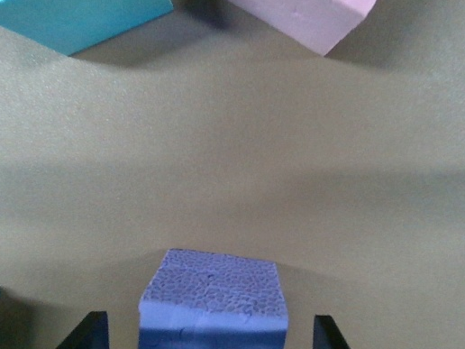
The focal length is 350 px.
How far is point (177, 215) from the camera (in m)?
0.185
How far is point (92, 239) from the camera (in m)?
0.188
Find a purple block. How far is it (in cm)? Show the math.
Position in the image: (214, 308)
Edges: (140, 329), (283, 343)
Size in the image = sqrt((283 - 140)^2 + (343 - 329)^2) = 144 px
Physical size ≈ 5.4 cm
Depth = focal length * physical size / size in the image = 350 * 5.4 / 144 = 13.1 cm
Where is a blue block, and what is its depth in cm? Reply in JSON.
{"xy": [69, 15], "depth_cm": 13.5}
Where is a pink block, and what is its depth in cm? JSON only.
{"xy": [315, 12], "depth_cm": 12.8}
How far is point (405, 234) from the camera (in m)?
0.184
